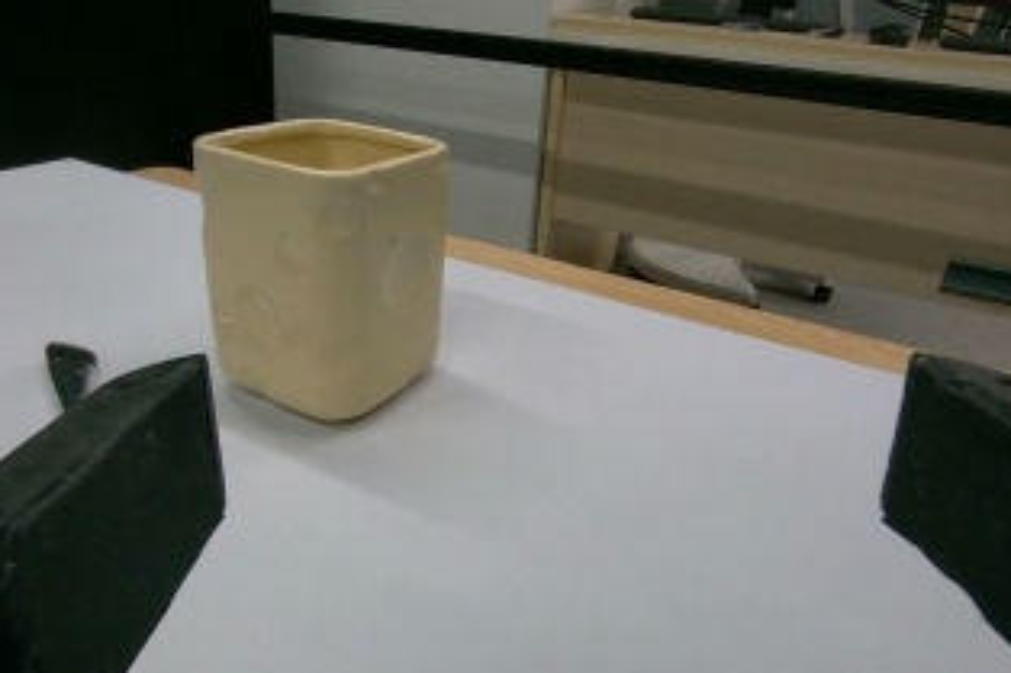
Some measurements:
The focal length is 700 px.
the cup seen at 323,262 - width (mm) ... 96
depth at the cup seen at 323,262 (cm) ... 25
